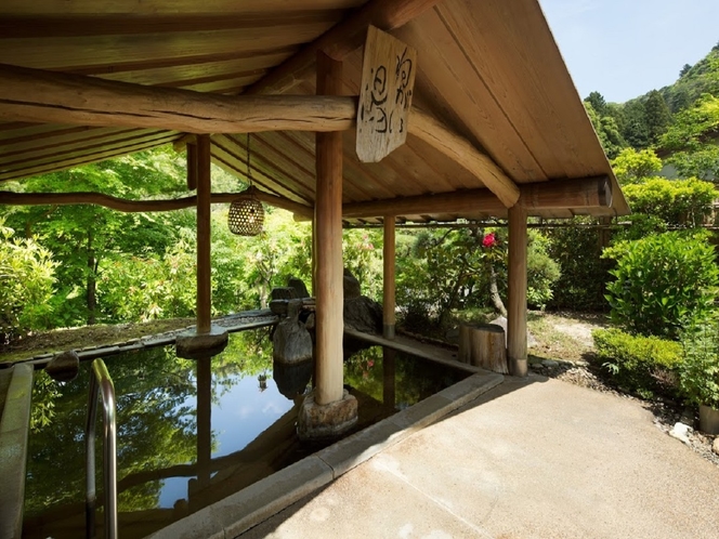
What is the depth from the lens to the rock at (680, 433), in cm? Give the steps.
Edge pixels: (669, 431), (691, 443)
Real span across the view ≈ 22.1 cm
Apparent span = √((691 − 669)² + (443 − 431)²) = 25 px
Focal length ≈ 340 px
Depth = focal length × real span ÷ apparent span = 340 × 22.1 ÷ 25 = 300.6 cm
